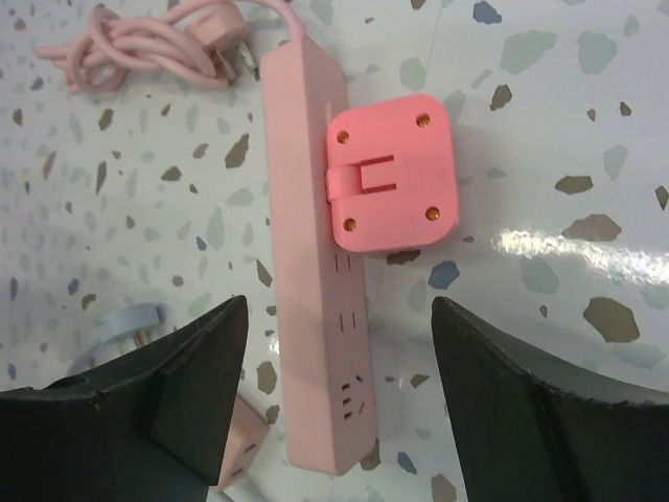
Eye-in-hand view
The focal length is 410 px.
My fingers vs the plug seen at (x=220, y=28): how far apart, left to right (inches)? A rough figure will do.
From here, 3 inches to the left.

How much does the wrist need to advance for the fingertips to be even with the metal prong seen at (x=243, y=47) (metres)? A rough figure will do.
Estimated 0.18 metres.

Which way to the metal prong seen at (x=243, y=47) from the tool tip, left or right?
For the metal prong seen at (x=243, y=47), it's left.

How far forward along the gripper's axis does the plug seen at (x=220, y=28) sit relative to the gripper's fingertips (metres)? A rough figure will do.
Looks like 0.16 metres.

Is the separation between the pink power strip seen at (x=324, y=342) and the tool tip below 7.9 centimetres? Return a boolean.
True

